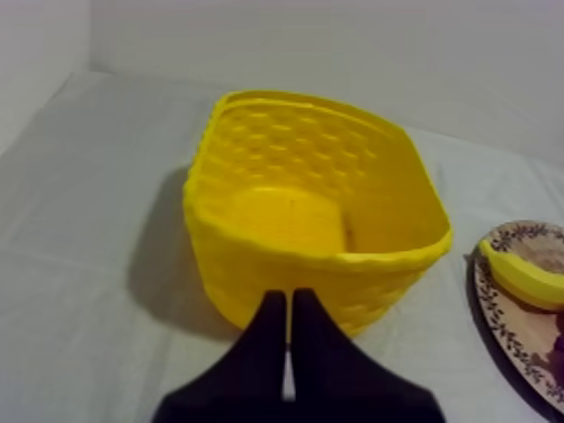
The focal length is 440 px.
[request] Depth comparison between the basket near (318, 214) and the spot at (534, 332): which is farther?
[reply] It's the basket near (318, 214).
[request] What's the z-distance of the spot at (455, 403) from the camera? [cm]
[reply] 30.9 cm.
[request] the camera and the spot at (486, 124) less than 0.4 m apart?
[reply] No
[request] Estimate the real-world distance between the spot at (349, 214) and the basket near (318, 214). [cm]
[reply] It comes to 3.5 cm.
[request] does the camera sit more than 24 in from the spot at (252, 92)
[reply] No
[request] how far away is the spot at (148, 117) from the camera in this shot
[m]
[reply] The spot at (148, 117) sits about 0.576 m away.
